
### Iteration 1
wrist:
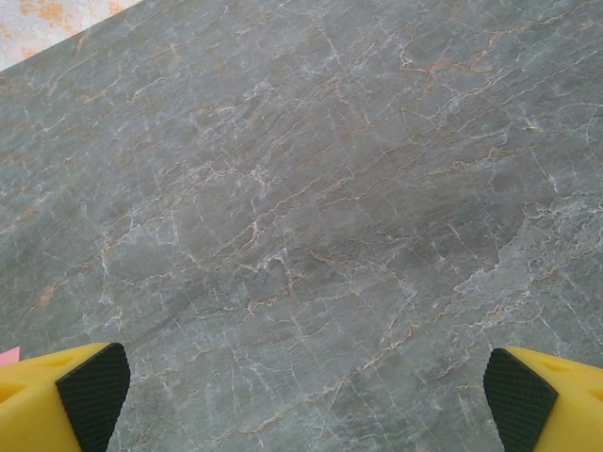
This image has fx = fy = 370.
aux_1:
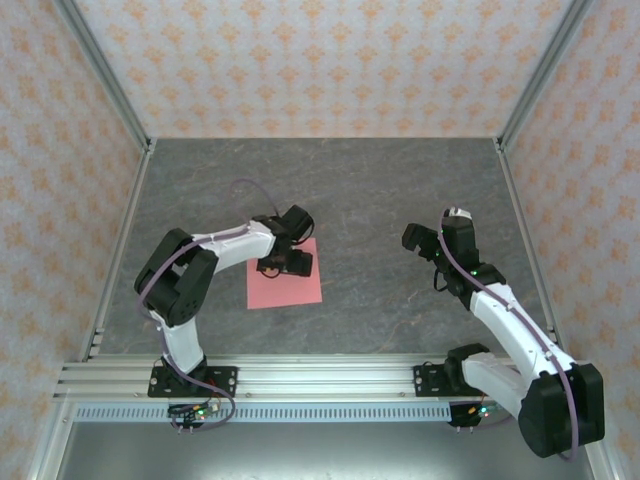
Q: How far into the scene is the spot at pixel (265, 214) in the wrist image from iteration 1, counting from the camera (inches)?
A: Somewhere near 10.6 inches.
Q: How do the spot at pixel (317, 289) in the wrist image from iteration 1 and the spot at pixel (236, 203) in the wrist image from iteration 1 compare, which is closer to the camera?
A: Looks like the spot at pixel (317, 289) in the wrist image from iteration 1.

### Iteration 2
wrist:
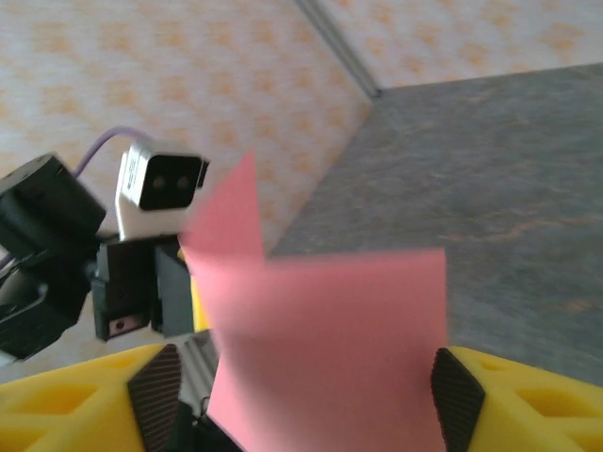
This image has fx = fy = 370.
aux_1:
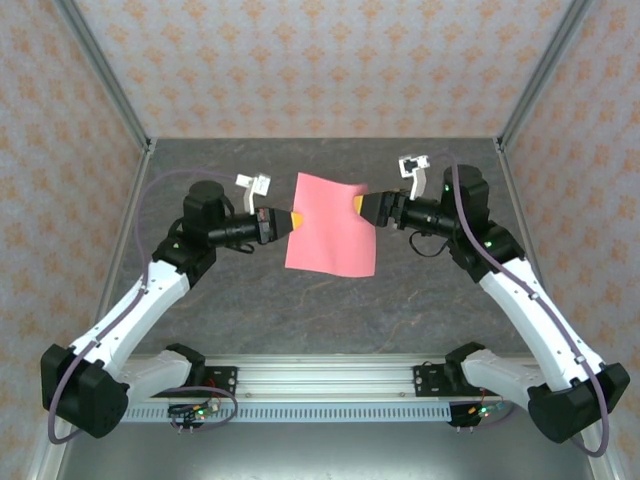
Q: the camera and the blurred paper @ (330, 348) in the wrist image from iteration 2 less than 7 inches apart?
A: Yes
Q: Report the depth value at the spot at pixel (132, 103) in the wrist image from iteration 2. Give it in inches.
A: 26.3 inches.
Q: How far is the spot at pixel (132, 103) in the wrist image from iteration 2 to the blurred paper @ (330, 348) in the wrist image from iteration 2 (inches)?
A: 27.6 inches or so.
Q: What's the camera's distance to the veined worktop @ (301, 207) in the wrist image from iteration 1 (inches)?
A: It's about 10.3 inches away.
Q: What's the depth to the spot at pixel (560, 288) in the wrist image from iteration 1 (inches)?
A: Roughly 7.6 inches from the viewpoint.
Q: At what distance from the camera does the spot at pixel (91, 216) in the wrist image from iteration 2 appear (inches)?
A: Depth: 11.2 inches.
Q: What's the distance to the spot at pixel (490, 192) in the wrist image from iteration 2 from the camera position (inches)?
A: It's 19.8 inches away.
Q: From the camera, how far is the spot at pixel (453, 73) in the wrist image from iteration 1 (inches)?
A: Its depth is about 10.3 inches.
